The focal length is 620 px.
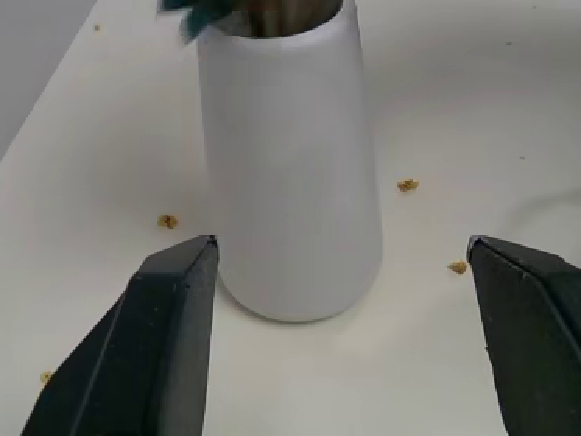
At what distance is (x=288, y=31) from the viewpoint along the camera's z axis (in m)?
0.187

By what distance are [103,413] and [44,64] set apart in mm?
413

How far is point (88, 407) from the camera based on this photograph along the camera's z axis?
0.062m

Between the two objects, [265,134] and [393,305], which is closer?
[265,134]

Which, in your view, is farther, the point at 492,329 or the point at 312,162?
the point at 312,162

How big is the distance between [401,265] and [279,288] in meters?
0.065

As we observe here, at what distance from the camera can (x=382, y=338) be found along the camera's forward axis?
0.817ft

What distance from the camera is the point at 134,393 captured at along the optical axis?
6.3 centimetres

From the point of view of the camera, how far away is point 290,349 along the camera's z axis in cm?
24.8

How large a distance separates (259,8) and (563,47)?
0.920 ft

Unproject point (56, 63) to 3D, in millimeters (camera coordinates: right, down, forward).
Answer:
(-163, -108, 423)

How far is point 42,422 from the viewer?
0.061 meters

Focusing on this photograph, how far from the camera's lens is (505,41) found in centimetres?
40.1

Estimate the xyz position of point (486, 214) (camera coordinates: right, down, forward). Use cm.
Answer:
(9.4, -0.2, 29.4)

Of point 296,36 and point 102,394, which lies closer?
point 102,394

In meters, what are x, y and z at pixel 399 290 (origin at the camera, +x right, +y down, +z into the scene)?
(0.047, 0.031, 0.265)

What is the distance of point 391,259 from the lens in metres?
0.277

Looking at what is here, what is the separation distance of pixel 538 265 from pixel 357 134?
0.452ft

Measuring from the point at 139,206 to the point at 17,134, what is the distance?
11.1 cm

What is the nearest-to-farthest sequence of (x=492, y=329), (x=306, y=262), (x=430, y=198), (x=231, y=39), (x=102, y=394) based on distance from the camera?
(x=102, y=394)
(x=492, y=329)
(x=231, y=39)
(x=306, y=262)
(x=430, y=198)

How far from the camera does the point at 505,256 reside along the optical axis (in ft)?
0.296

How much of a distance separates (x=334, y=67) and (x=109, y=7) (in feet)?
1.135

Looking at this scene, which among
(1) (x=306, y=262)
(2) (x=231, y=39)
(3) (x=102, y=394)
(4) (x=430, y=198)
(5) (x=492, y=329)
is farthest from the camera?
(4) (x=430, y=198)
